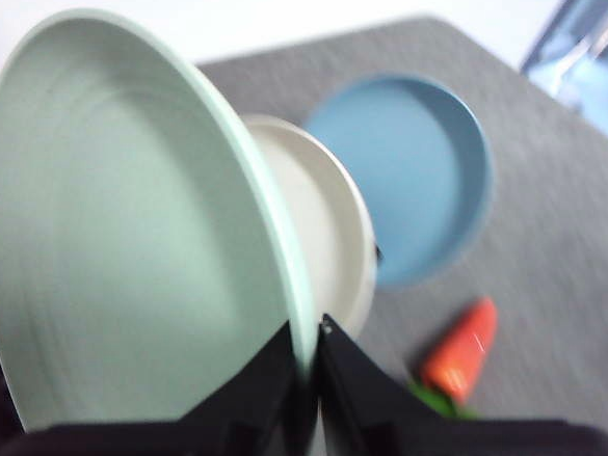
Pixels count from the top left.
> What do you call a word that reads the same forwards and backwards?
A palindrome
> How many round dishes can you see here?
There are three round dishes.
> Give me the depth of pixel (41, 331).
22.0 centimeters
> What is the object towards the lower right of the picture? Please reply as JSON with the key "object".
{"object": "red-orange vegetable-like item with a green end"}
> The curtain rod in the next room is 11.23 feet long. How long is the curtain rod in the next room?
The curtain rod is 11.23 feet long.
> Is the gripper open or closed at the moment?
Closed on a rim
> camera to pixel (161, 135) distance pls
16.9 centimeters
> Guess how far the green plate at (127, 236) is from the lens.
18.9 centimeters
